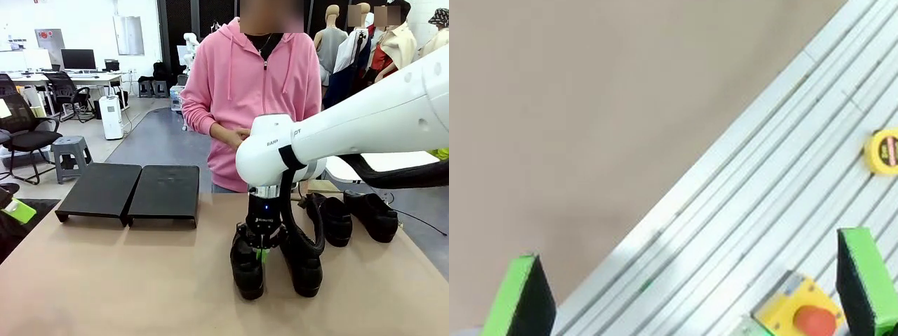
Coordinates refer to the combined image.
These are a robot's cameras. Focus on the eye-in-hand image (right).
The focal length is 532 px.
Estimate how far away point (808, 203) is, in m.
0.64
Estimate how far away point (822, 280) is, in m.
0.63
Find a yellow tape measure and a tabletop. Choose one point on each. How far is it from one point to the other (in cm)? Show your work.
Yellow tape measure: pixel (888, 150), depth ≈ 64.8 cm
Tabletop: pixel (581, 66), depth ≈ 47.3 cm
Difference in the image plane ≈ 36.7 cm
Depth difference = 64.8 - 47.3 = 17.5 cm
Total distance = sqrt(difference in the image plane^2 + depth difference^2) = sqrt(36.7^2 + 17.5^2) = 40.7 cm
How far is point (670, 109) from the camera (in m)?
0.48
